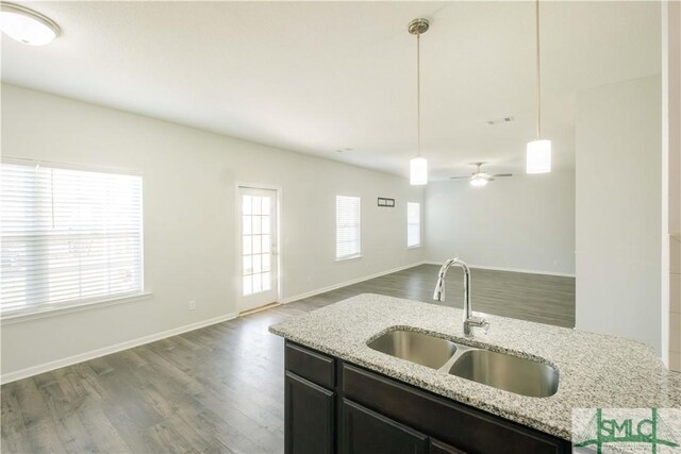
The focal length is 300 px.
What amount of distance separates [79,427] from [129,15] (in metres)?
2.83

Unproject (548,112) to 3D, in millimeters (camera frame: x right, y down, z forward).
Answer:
(2380, -1315, 3426)

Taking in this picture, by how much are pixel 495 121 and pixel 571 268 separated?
614 centimetres

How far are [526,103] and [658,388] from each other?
294 centimetres

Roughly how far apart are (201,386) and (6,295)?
1.95 meters

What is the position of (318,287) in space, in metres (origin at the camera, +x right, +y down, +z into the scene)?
(-0.44, 1.23, 6.08)

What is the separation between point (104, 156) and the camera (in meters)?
3.30

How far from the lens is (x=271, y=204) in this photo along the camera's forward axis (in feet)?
17.0

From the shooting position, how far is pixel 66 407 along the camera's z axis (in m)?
2.39

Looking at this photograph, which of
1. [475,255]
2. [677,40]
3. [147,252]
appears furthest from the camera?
[475,255]

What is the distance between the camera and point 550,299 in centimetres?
566

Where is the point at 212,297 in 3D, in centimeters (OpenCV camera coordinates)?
(-185, 101, 432)

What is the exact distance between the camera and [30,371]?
2852 mm

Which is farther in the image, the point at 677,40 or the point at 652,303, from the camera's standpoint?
the point at 652,303

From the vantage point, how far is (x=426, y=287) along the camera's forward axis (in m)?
6.62

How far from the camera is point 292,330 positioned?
167 cm

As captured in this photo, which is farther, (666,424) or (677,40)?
(677,40)

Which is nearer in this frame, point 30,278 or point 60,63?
point 60,63

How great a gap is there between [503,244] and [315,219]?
5.97 meters

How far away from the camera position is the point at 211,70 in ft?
8.10

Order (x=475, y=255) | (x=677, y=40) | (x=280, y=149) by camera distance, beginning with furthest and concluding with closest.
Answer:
(x=475, y=255) → (x=280, y=149) → (x=677, y=40)

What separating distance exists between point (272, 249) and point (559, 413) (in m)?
4.64

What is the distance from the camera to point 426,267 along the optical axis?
9.27 metres
